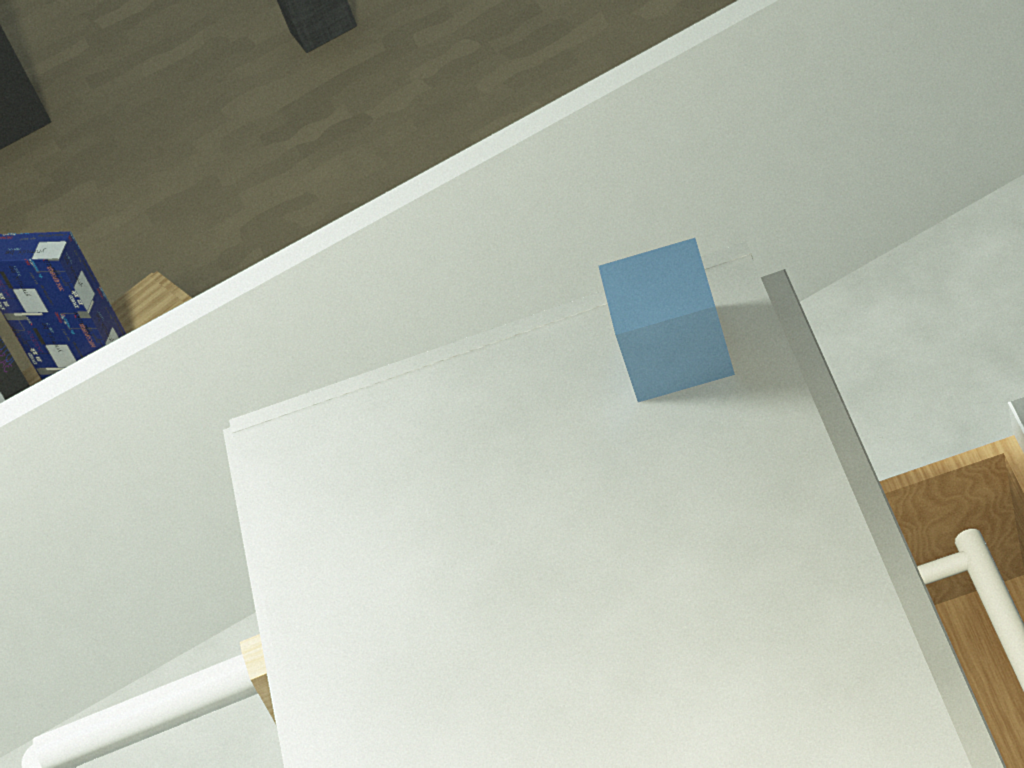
Q: Does the cube measure less than 2cm from side to side?
A: No.
Q: How much distance separates the camera from the cube? No need to be exact.
A: Approx. 95cm.
